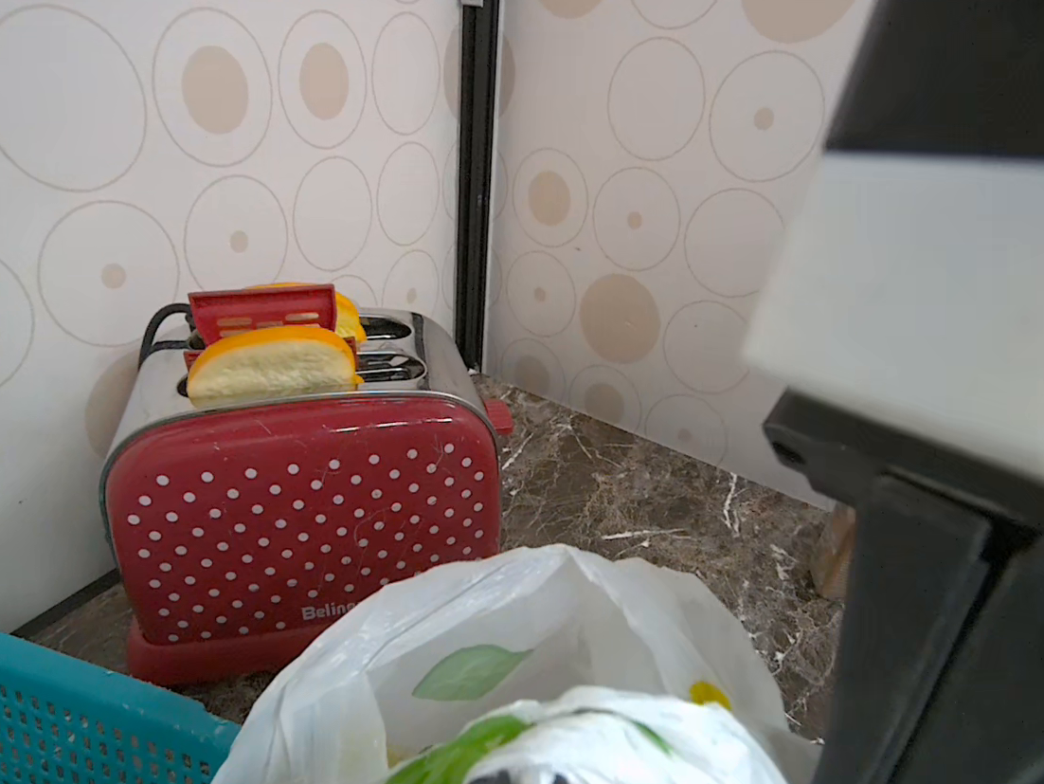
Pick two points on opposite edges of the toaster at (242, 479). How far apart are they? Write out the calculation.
True size ≈ 23.7 cm
Endpoints: (102, 503), (495, 437)
Size in the image = sqrt((495 - 102)^2 + (503 - 437)^2) = 399 px
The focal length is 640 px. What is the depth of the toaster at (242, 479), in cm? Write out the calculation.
Distance from the camera = focal length * true size / size in the image = 640 * 23.7 / 399 = 38.0 cm
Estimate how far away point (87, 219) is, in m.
0.46
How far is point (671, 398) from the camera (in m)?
0.78
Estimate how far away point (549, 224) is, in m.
0.78
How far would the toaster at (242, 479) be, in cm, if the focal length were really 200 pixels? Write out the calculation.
Distance from the camera = focal length * true size / size in the image = 200 * 23.7 / 399 = 11.9 cm
